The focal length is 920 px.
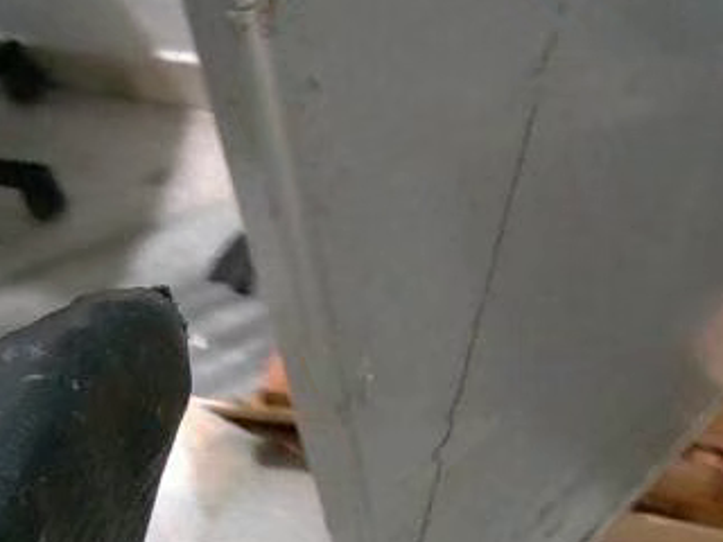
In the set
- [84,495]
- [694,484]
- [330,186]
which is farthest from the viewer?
[694,484]

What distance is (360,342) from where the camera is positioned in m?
0.33

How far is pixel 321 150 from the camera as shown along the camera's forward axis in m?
0.27

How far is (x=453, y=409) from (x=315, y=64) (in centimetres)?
20.3

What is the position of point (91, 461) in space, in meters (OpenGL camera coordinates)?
(-0.022, -0.016, -0.075)

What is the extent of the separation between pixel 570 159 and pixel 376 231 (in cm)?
10.6

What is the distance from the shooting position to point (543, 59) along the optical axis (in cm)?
32.2

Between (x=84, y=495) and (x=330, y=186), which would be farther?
(x=330, y=186)

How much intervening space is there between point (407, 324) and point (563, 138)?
0.317 ft

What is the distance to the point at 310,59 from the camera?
0.25 metres

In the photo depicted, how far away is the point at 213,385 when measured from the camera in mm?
1017

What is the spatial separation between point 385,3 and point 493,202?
0.11 m

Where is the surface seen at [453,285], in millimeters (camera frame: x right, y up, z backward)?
(36, -6, -355)

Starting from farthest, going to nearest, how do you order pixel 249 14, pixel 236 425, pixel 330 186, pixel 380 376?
pixel 236 425, pixel 380 376, pixel 330 186, pixel 249 14

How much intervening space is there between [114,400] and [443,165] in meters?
0.24

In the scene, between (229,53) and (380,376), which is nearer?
(229,53)

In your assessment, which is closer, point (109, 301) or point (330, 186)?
point (109, 301)

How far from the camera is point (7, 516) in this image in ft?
0.21

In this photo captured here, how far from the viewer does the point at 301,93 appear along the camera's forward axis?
25.3 centimetres

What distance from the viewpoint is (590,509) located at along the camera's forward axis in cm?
63.6

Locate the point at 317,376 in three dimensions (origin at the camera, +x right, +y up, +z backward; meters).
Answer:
(-0.016, -0.039, -0.336)

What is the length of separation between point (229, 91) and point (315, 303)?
8.3cm

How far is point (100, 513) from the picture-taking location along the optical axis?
0.255ft
